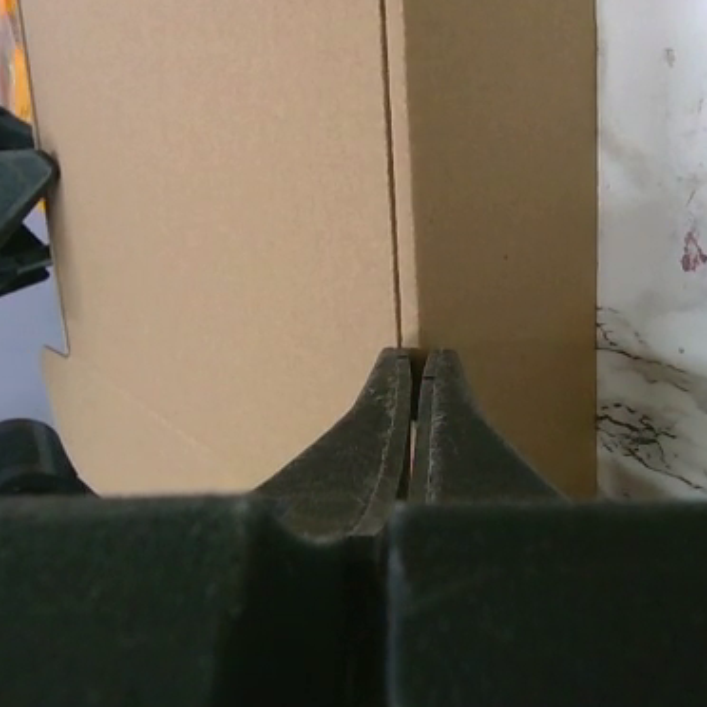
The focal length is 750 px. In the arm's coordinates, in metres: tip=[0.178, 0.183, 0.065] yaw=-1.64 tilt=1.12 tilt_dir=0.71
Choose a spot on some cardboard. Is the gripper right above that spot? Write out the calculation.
Cardboard: at (310, 23)
Going straight down, the gripper lands at: (445, 361)
Error right in the image ≈ -0.030 m
Error up in the image ≈ 0.068 m
Image right, in the arm's axes = (cos(yaw), sin(yaw)) = (cos(-1.64), sin(-1.64)) = (-0.069, -0.998)
Image up, in the arm's axes = (-sin(yaw), cos(yaw)) = (0.998, -0.069)
Move = error right × image right + error up × image up = -0.030 × (-0.069, -0.998) + 0.068 × (0.998, -0.069) = (0.070, 0.025) m
New position = tip + move = (0.178, 0.183) + (0.070, 0.025) = (0.248, 0.208) m
Distance to move = √(0.070² + 0.025²) = 0.074 m
Lined up (within 0.02 m)? 0.074 ≥ 0.02, so no
